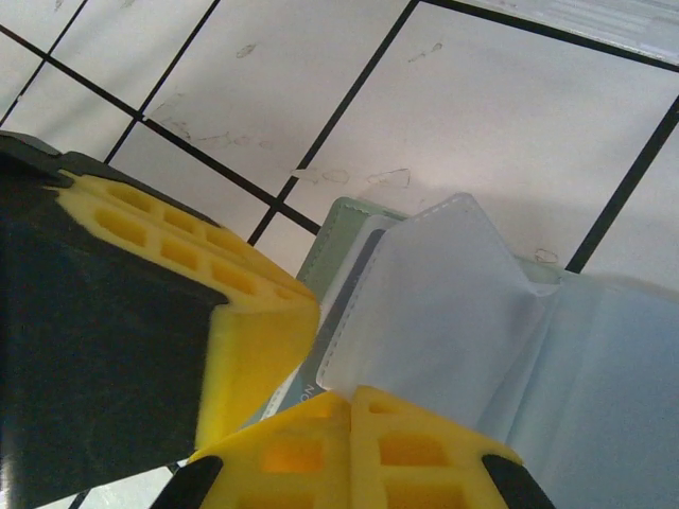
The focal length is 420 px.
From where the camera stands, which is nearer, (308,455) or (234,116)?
(308,455)

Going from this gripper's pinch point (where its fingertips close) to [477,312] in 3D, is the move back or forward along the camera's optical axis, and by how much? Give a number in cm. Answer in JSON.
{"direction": "forward", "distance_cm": 2.2}

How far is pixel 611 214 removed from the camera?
12.0 centimetres

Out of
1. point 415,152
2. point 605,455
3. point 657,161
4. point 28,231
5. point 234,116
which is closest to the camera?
point 28,231

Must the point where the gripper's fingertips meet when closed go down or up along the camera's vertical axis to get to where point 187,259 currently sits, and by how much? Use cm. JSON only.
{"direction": "up", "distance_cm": 3.4}

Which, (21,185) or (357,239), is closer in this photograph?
(21,185)

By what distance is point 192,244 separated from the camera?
0.299 feet

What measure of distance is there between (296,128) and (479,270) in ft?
0.31

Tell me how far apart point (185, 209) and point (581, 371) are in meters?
0.11

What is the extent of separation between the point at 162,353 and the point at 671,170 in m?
0.14

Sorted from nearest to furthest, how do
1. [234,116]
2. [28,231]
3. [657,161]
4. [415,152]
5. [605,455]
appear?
[28,231] < [605,455] < [657,161] < [415,152] < [234,116]

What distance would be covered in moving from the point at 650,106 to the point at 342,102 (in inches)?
4.00

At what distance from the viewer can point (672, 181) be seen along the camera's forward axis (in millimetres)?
117

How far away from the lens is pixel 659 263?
0.11 meters

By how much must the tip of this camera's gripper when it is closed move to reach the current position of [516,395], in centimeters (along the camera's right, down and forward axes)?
(4.6, 0.2, 1.9)

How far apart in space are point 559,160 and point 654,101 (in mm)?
31

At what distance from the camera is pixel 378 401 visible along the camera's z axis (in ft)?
0.27

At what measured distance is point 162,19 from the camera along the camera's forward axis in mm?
217

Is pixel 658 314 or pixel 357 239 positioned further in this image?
pixel 357 239

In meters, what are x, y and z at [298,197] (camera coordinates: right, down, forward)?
(-0.015, -0.023, 0.160)

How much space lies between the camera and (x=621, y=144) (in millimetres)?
124

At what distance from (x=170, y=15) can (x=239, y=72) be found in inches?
2.63

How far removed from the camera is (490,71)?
0.476 ft

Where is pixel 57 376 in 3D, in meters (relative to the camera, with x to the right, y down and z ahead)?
(-0.045, 0.019, 0.067)

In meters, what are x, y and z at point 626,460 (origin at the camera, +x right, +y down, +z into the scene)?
(0.068, 0.048, 0.098)

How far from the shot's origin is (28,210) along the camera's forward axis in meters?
0.06

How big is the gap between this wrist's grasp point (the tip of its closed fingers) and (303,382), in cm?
4.7
